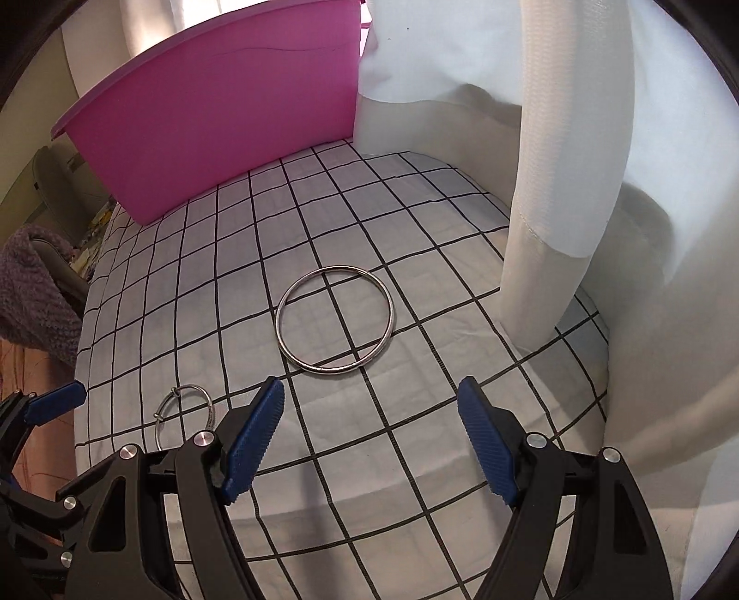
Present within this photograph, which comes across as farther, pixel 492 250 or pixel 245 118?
pixel 245 118

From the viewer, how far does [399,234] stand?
0.646 ft

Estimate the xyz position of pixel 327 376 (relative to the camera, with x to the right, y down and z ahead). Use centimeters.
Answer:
(-2.4, 3.2, 14.8)

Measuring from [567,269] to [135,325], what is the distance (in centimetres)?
28.9

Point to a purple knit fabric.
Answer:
(33, 286)

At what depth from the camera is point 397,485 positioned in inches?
4.59

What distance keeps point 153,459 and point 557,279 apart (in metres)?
0.17

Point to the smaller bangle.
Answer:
[160,418]

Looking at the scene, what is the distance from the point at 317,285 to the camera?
7.07 inches

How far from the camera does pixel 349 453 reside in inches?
4.97

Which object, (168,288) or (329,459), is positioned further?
(168,288)

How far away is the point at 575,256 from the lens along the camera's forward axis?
8.9 centimetres

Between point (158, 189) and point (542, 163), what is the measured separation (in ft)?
1.11

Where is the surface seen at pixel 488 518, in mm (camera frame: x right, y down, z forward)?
(56, 97, 103)

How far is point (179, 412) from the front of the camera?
140 millimetres

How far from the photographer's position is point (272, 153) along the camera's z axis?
0.26 metres

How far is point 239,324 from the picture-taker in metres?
0.17

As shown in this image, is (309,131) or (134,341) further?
(309,131)

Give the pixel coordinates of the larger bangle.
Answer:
[390,319]

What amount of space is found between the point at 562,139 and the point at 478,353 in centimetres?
11.4
